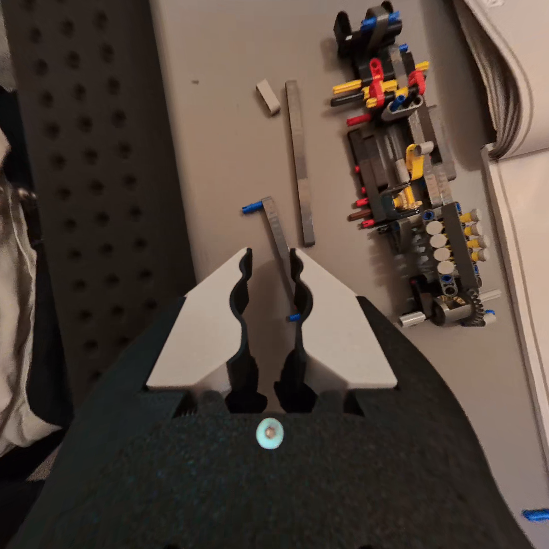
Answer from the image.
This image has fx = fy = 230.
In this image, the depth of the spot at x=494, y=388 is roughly 6.9 inches.
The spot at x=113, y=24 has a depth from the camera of 6.0 inches.
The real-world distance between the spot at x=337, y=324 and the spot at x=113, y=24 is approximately 9.2 inches.
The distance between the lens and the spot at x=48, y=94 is 6.1 inches.
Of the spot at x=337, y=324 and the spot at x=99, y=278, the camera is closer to the spot at x=337, y=324.
